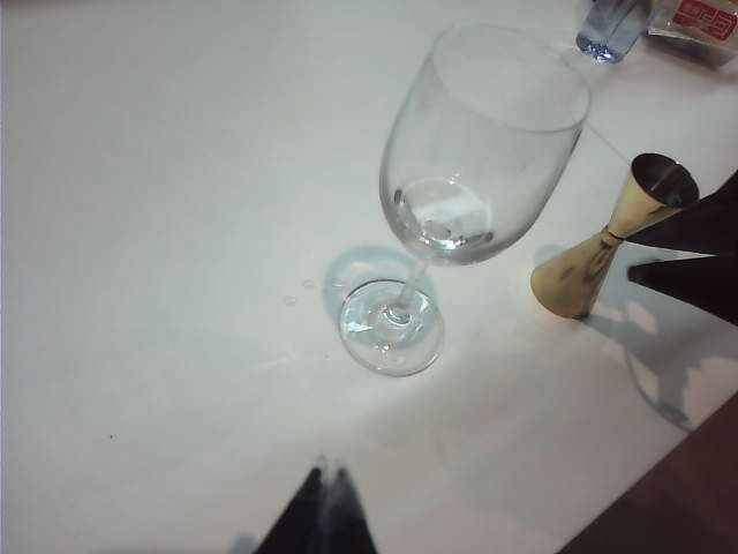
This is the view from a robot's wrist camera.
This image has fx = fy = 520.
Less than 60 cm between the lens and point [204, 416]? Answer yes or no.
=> yes
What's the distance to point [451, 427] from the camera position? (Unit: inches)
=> around 13.0 in
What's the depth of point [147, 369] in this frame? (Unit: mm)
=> around 310 mm
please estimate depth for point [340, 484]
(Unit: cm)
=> around 29.7 cm
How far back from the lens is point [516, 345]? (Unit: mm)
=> around 373 mm
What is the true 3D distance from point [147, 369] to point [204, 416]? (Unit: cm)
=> around 4.5 cm
